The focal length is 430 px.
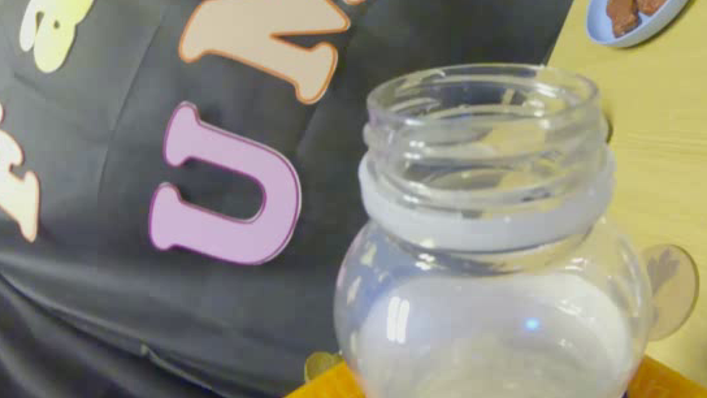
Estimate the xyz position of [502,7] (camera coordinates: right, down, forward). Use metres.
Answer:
(0.244, -0.400, 0.663)

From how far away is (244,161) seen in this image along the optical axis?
0.758 meters

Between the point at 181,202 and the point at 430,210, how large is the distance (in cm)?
79.8

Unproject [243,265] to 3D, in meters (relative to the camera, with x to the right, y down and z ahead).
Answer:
(-0.222, 0.146, 0.809)

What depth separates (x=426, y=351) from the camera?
0.246 feet

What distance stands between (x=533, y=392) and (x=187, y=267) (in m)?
0.847

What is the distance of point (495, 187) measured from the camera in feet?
0.207

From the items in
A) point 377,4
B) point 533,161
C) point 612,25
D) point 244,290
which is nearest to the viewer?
point 533,161

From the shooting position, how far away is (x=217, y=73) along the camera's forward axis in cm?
72.0

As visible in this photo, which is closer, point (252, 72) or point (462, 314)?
point (462, 314)

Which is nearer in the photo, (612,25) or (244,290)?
(612,25)

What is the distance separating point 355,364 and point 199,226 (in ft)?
2.524

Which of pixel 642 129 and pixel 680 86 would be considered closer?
pixel 680 86

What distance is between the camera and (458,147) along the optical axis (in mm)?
64

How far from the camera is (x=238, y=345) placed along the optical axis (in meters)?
0.855

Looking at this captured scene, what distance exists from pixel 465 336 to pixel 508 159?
0.038 m

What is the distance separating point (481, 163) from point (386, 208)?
19mm

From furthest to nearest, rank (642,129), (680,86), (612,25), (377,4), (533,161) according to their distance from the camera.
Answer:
(377,4) → (612,25) → (642,129) → (680,86) → (533,161)

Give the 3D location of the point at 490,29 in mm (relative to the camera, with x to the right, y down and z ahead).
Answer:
(226, -350, 677)

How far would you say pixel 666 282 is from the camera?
251 mm

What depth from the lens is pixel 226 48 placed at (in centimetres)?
70.8

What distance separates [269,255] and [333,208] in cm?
16.4

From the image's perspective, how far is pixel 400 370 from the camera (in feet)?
0.255
